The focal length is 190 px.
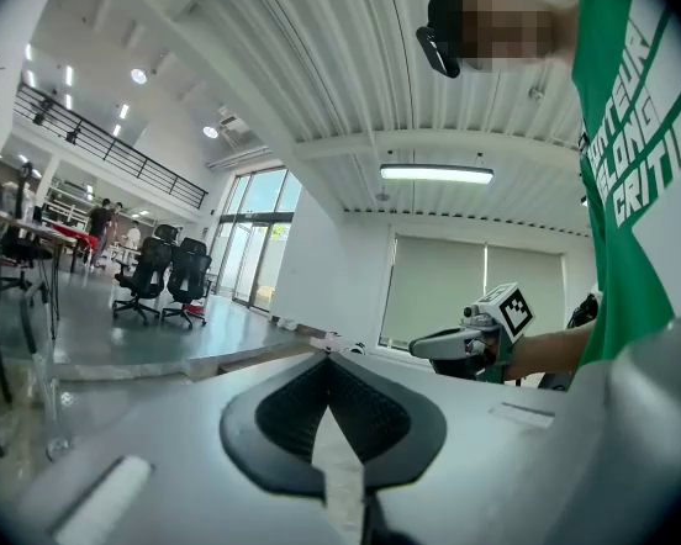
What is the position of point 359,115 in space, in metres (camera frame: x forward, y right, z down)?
(1.505, 0.215, -1.560)

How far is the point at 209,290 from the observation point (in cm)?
232.2

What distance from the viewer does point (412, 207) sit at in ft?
10.320

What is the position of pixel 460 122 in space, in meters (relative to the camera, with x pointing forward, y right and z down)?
(1.291, 1.162, -1.386)

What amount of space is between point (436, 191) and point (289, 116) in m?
2.244

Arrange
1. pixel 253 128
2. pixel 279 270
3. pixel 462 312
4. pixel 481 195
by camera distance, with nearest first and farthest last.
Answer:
pixel 253 128 → pixel 481 195 → pixel 462 312 → pixel 279 270

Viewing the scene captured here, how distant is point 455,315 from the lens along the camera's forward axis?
119.18 inches

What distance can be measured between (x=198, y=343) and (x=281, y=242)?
3.434 m

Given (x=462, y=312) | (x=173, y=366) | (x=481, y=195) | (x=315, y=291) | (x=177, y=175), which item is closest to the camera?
(x=173, y=366)

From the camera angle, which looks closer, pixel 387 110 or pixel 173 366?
pixel 173 366

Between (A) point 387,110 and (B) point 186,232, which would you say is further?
(B) point 186,232

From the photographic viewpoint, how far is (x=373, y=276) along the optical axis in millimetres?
3473

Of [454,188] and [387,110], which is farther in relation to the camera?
[454,188]

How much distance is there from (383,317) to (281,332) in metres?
1.873

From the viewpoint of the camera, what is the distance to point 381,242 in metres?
3.543

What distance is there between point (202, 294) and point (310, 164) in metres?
2.320

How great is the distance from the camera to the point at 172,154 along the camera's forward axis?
13.920 feet

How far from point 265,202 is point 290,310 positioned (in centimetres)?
344.0

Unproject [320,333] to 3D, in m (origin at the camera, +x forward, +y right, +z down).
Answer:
(3.492, -0.383, 1.181)

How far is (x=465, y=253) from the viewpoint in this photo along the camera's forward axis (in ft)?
10.362

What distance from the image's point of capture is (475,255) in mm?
3093

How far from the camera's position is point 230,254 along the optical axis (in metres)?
5.338

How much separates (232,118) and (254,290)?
471.4cm
